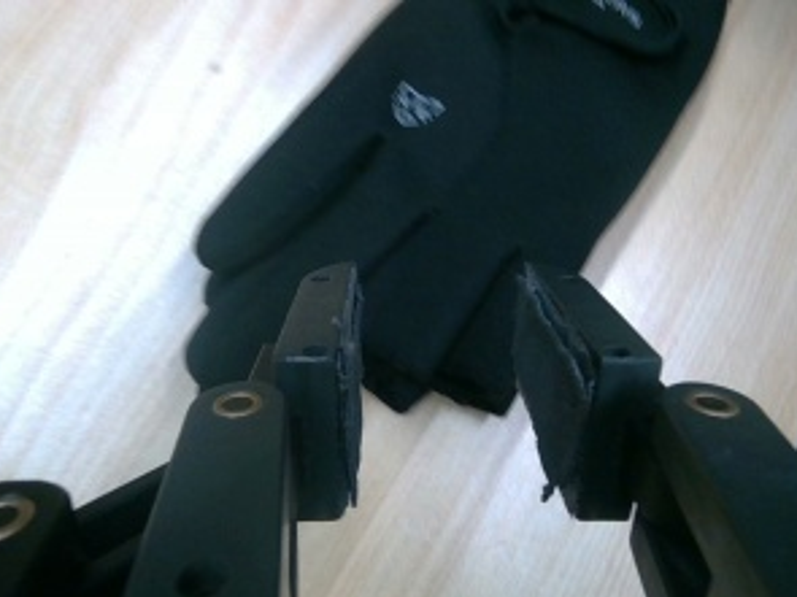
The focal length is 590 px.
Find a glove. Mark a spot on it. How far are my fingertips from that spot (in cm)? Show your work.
Where the fingertips would meet: pixel (426, 299), depth ≈ 10.8 cm
Glove: pixel (452, 168), depth ≈ 18.6 cm
Ahead = object depth - fingertip depth = 18.6 - 10.8 = 7.8 cm
Right of the fingertips ≈ 1.2 cm
Down from the fingertips ≈ -4.5 cm
Distance = √(ahead² + right² + down²) = √(7.8² + 1.2² + (-4.5)²) = 9.1 cm
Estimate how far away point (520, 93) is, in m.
0.194
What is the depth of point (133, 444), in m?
0.167
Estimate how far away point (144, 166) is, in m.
0.189
